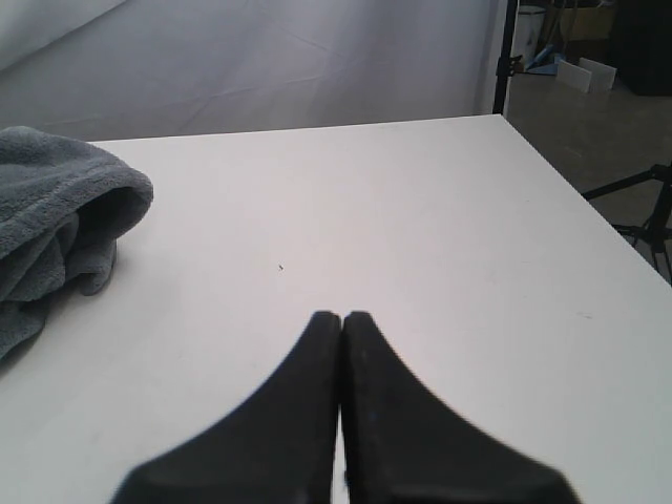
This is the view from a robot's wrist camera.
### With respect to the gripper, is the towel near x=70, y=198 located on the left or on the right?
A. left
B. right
A

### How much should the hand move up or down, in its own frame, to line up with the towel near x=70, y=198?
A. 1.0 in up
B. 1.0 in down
B

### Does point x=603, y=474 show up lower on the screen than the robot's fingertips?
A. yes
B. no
A

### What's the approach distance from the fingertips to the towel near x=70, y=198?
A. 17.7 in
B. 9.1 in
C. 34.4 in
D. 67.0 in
B

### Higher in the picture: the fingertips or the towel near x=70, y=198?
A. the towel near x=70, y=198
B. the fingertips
A

